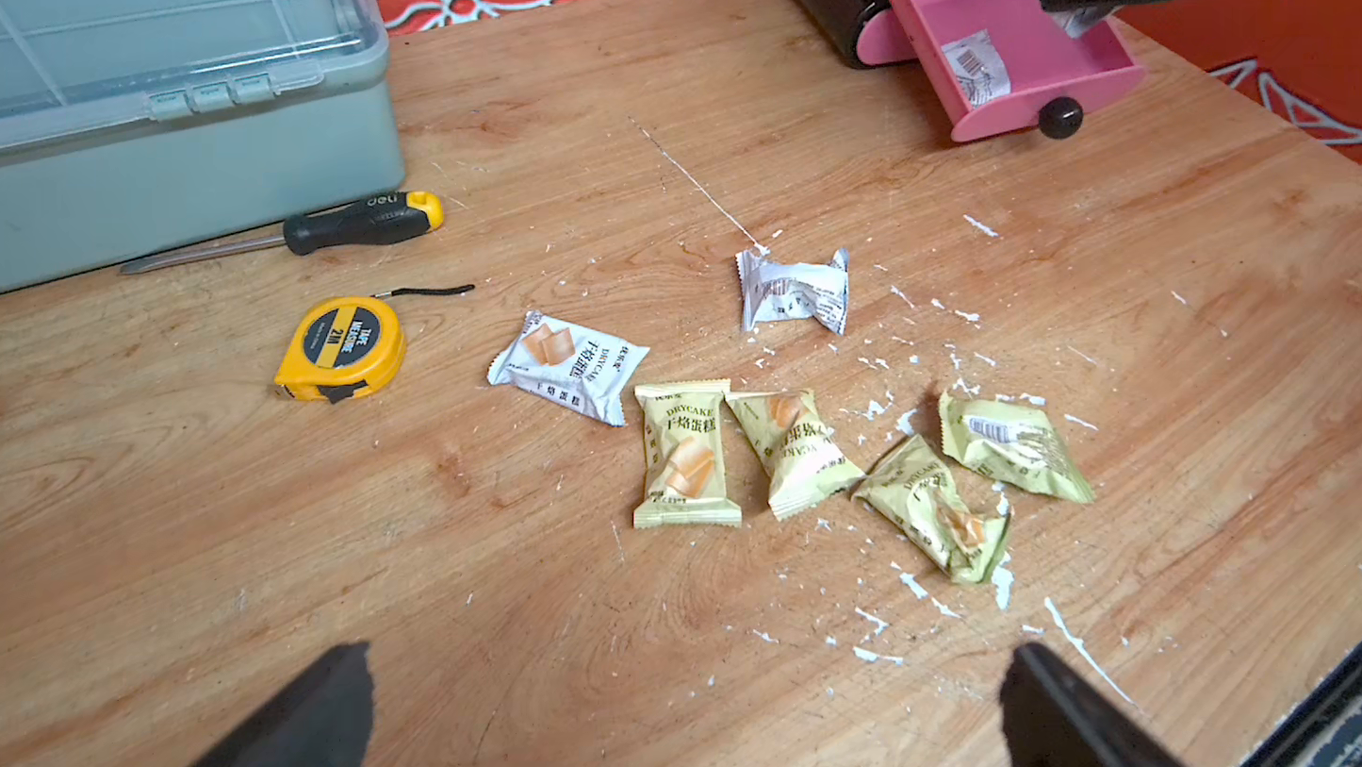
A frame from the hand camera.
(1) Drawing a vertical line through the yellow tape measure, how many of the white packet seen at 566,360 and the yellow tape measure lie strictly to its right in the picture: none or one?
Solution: One.
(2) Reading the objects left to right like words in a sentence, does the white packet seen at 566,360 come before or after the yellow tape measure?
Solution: After.
